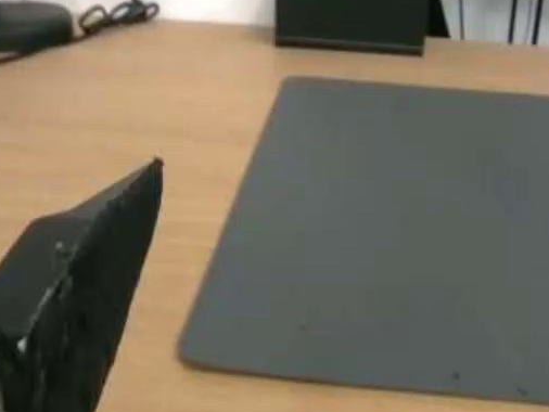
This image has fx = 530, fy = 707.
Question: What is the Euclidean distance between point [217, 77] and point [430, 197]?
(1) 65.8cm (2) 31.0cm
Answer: (2)

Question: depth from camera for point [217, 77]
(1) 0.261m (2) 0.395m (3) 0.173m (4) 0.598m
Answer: (4)

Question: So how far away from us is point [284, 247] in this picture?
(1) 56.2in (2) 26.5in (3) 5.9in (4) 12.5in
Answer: (4)

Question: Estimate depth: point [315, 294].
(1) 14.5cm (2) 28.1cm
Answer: (2)

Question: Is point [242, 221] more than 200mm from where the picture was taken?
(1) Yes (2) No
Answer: (1)

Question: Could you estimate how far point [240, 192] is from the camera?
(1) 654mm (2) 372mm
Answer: (2)

